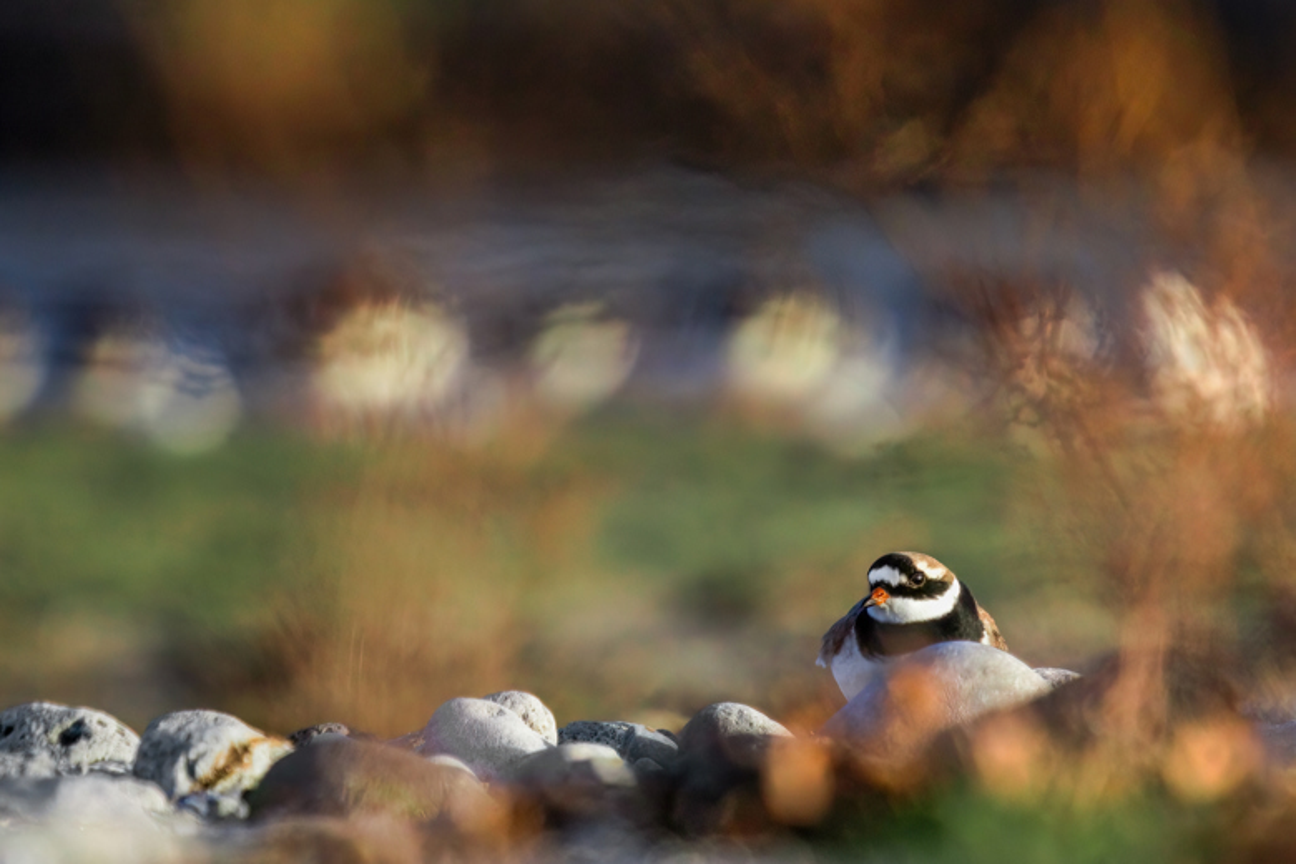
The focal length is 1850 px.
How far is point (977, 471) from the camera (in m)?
0.910
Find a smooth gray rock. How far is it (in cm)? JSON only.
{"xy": [366, 785], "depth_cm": 60.2}
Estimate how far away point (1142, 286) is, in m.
0.888
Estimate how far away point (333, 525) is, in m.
0.869
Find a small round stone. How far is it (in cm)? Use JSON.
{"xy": [205, 753], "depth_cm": 65.8}
